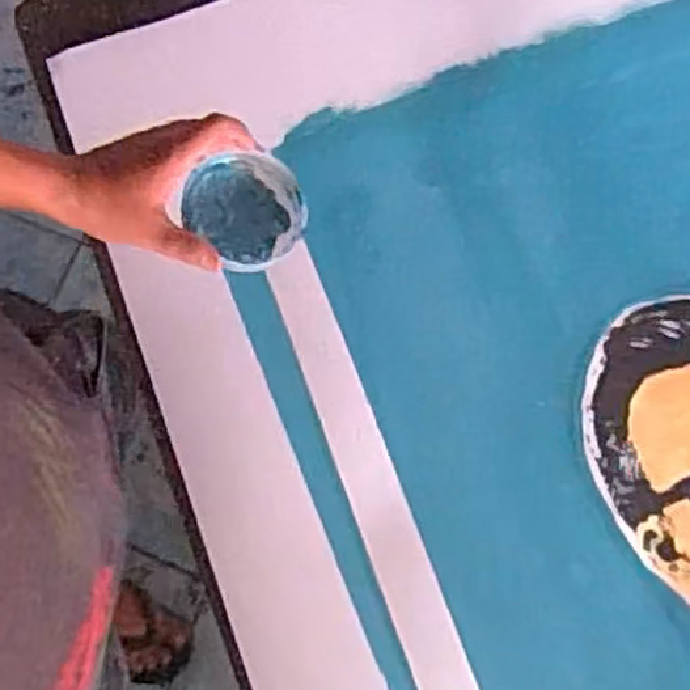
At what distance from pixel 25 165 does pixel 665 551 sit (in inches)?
20.29

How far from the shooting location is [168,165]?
594 millimetres

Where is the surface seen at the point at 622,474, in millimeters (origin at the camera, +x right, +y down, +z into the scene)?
(195, 87, 711)

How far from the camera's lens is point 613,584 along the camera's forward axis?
708mm

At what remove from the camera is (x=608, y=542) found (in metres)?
0.710

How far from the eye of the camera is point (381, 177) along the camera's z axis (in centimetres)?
73.3

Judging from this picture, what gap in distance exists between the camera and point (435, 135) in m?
0.740

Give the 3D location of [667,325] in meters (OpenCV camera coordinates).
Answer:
(0.237, -0.020, 0.728)

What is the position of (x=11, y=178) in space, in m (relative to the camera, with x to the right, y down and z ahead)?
(-0.210, -0.105, 0.544)

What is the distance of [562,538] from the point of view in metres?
0.718

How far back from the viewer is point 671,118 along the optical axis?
76.6 centimetres

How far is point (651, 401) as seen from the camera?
71.9 cm

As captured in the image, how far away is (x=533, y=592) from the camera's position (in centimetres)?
71.9

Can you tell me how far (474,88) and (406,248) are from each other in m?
0.148
